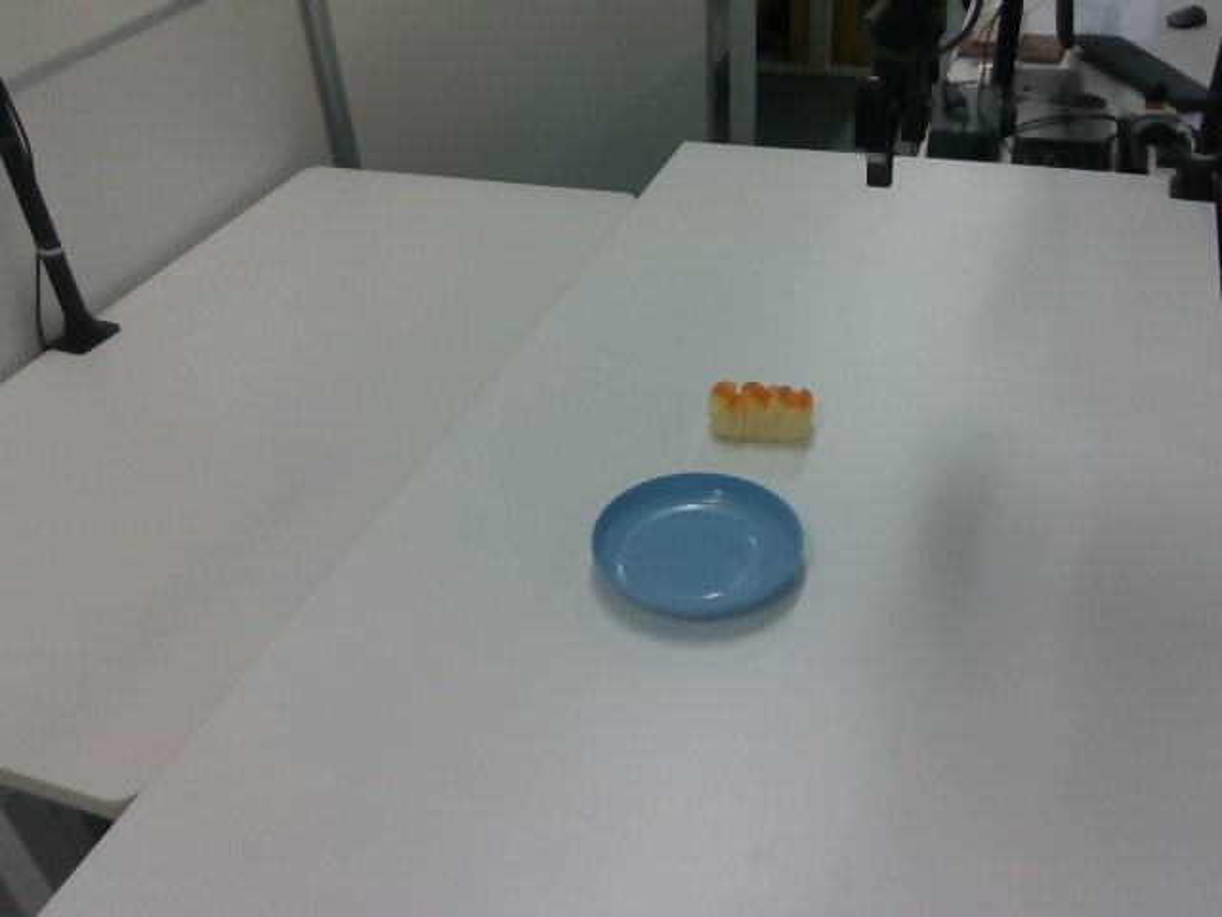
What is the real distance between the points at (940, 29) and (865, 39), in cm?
6.0
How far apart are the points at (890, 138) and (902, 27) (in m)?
0.089
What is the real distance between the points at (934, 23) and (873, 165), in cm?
12.1
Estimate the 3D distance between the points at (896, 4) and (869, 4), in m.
0.023
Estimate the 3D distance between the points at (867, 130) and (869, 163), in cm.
2.8
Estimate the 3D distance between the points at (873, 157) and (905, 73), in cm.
7.2
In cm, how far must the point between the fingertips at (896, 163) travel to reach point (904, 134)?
4.5
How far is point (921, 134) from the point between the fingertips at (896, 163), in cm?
4.6
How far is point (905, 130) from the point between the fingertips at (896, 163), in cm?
4.6
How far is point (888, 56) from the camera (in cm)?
95.8
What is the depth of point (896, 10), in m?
0.933
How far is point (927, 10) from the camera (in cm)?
93.4
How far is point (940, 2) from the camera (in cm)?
94.0
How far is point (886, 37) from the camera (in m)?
0.949
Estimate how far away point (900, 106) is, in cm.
98.1
